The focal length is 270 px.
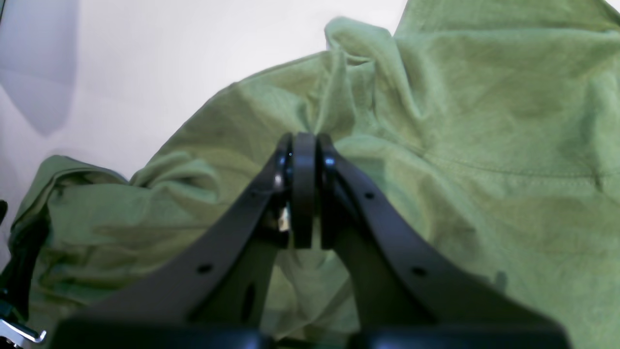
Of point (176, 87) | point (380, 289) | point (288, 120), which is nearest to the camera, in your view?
point (380, 289)

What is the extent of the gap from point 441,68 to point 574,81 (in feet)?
0.257

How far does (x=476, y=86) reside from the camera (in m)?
0.173

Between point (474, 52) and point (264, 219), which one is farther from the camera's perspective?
point (474, 52)

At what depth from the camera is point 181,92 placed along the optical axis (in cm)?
22.1

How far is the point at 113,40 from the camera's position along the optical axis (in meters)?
0.235

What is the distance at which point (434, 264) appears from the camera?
0.060m

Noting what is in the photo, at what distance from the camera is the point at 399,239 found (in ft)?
0.218

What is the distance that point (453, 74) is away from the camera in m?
0.173

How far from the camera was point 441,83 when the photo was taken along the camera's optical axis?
0.567ft

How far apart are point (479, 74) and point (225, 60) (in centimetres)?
18.2

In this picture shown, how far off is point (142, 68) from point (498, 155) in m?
0.285

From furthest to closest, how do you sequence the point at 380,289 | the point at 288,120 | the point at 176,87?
the point at 176,87
the point at 288,120
the point at 380,289

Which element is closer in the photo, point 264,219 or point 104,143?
point 264,219

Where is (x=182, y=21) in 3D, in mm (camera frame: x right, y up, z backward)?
(-105, 126, -216)

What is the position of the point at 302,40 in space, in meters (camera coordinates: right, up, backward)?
(-0.006, 0.097, -0.192)

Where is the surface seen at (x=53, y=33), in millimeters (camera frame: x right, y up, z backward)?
(-252, 138, -255)

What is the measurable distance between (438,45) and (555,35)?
6.7 centimetres

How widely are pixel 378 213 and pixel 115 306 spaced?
6.2cm

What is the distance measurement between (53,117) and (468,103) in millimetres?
375

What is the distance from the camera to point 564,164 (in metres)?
0.159

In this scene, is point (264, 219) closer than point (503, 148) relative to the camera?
Yes

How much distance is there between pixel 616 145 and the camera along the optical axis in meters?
0.151
